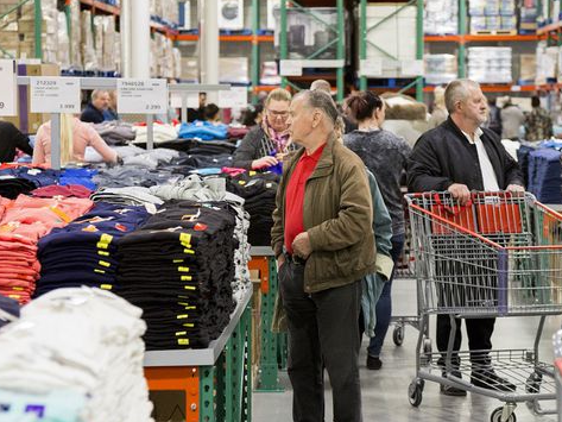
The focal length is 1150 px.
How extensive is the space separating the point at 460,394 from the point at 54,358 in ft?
17.5

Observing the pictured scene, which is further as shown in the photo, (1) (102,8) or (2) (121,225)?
(1) (102,8)

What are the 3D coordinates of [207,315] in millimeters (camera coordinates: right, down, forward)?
(-262, 373, 4115)

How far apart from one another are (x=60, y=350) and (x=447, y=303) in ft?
14.2

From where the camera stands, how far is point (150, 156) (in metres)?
8.54

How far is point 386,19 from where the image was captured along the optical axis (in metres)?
14.5

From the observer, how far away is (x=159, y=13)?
19706mm

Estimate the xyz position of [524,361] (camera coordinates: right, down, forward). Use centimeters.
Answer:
(148, 92, 694)

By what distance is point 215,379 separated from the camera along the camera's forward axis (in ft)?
16.0

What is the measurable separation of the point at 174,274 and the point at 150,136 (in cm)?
525

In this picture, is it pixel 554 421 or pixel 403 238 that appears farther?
pixel 403 238

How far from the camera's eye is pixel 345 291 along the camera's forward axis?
536 centimetres

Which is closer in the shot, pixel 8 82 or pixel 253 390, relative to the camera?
pixel 8 82

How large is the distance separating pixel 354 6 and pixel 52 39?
445 centimetres

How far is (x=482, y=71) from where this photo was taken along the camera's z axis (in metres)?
21.7

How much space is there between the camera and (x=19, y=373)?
78.7 inches

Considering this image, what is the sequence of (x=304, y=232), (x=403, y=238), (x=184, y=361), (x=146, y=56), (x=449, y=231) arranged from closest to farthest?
(x=184, y=361) → (x=304, y=232) → (x=449, y=231) → (x=403, y=238) → (x=146, y=56)

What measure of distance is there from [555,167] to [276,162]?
354cm

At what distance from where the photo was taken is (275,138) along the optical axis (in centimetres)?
802

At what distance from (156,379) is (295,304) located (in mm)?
1543

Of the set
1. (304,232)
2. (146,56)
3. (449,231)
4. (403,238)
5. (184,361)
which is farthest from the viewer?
(146,56)

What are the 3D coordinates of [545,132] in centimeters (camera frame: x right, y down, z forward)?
(400, -118, 1716)

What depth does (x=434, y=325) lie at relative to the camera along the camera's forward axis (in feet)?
30.9
